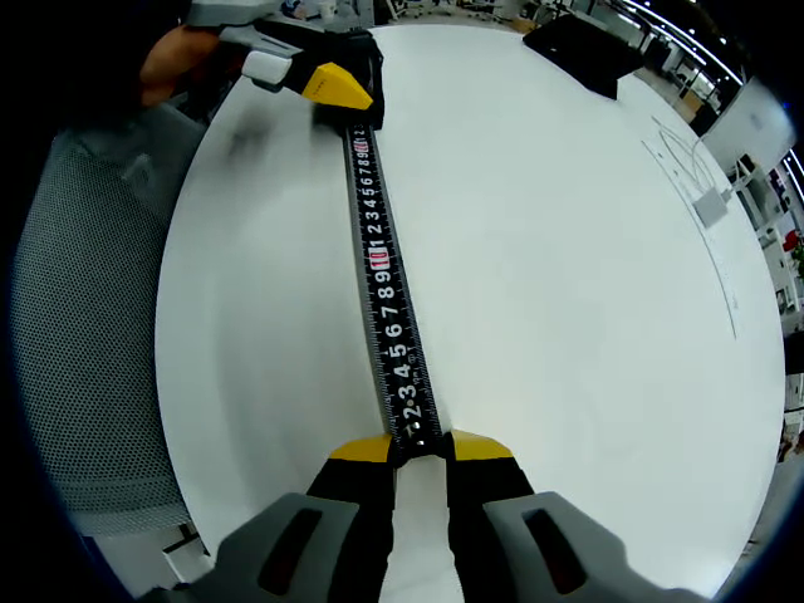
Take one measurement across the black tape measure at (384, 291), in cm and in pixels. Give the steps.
Real span ~ 2.3 cm
Edge pixels: (362, 297), (406, 287)
Apparent span = sqrt((406 - 362)**2 + (297 - 287)**2) = 45 px
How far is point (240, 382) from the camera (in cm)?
13.2
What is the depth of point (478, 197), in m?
0.166
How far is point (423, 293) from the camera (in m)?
0.147
